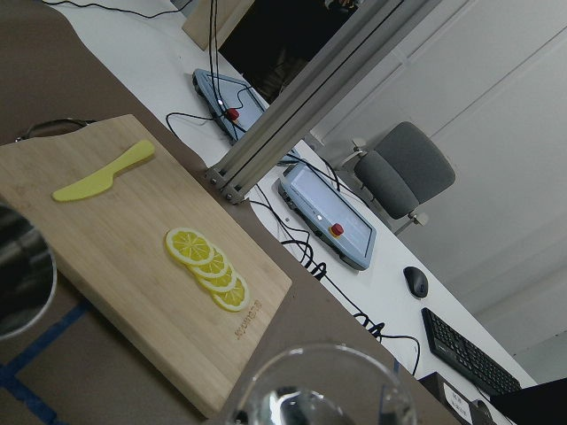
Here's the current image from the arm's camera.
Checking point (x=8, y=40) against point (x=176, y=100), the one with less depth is point (x=8, y=40).
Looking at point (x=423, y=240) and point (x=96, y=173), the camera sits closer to point (x=96, y=173).
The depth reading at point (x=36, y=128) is 45.9cm.
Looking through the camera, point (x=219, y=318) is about 45.1cm away.
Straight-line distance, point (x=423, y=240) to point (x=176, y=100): 208.5cm.
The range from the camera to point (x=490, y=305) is 233.4cm.
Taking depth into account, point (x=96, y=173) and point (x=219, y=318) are 21.0cm apart.
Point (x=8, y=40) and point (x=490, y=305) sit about 248.8cm from each other.
